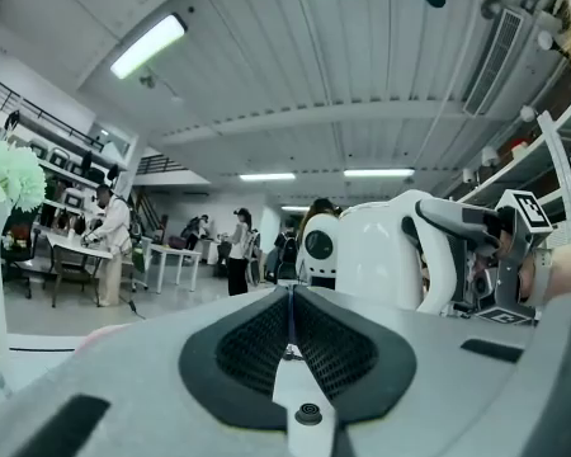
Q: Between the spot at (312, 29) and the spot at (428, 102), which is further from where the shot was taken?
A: I think the spot at (428, 102).
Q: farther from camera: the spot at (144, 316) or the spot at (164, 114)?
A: Probably the spot at (164, 114).
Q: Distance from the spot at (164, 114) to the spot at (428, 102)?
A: Estimated: 3.86 metres.
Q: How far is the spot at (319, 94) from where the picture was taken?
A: The spot at (319, 94) sits about 1.92 metres away.
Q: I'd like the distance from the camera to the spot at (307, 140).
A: Roughly 2.90 metres from the viewpoint.
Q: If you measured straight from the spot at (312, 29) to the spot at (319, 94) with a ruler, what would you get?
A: The distance is about 0.84 metres.
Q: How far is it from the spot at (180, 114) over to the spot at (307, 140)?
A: The distance is about 2.14 metres.
